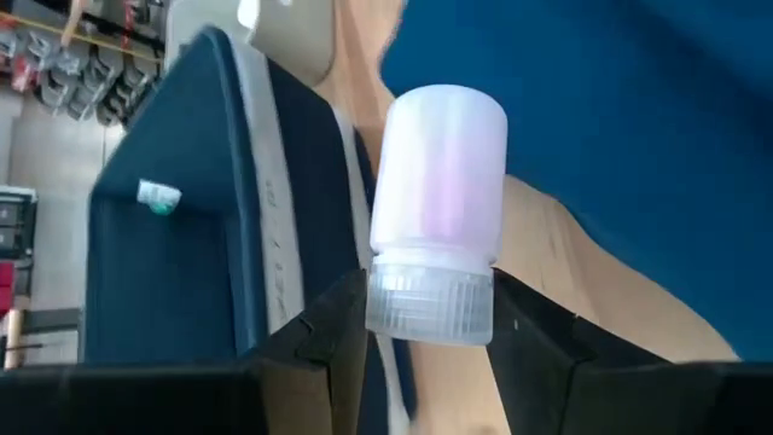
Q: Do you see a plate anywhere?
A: no
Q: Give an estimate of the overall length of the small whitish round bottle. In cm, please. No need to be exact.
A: approx. 6 cm
